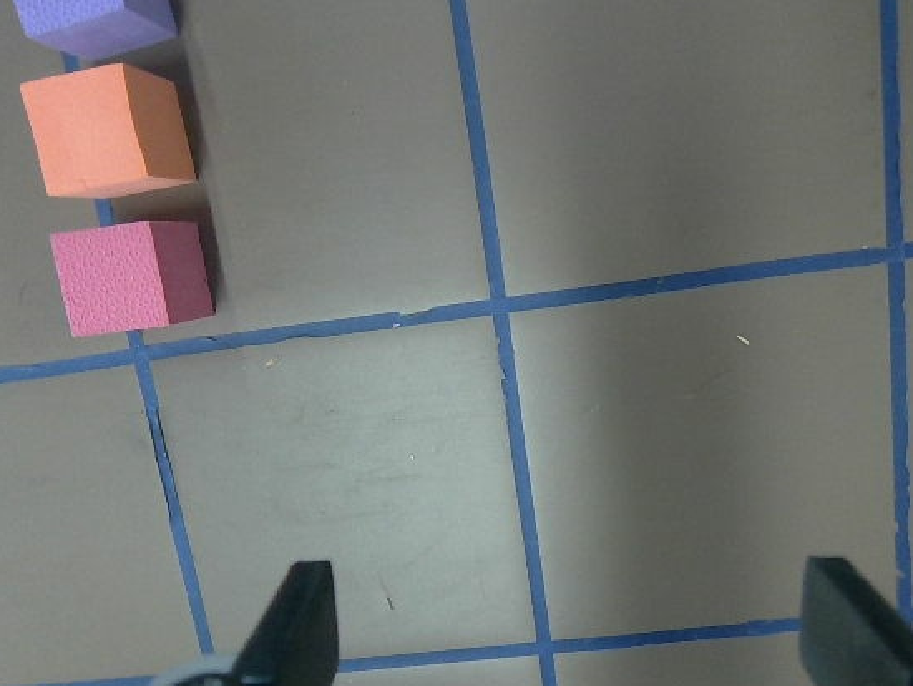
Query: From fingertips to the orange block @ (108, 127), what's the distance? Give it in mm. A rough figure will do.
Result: approx. 392 millimetres
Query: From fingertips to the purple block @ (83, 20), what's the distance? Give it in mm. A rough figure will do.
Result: approx. 413 millimetres
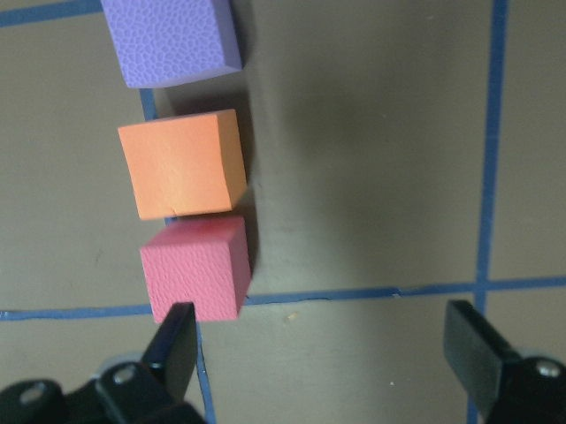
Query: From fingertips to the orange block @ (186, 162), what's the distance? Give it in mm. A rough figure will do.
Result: approx. 136 millimetres
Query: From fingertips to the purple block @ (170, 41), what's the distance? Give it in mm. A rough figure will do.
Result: approx. 165 millimetres
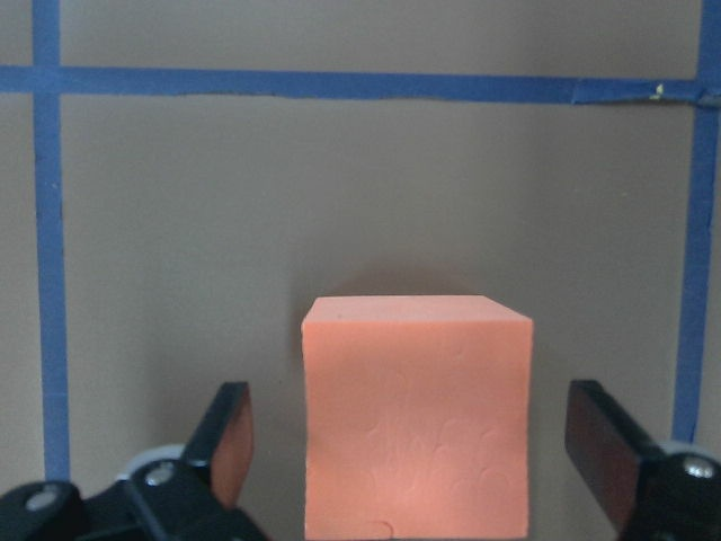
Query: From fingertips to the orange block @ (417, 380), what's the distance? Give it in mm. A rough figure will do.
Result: approx. 23 millimetres
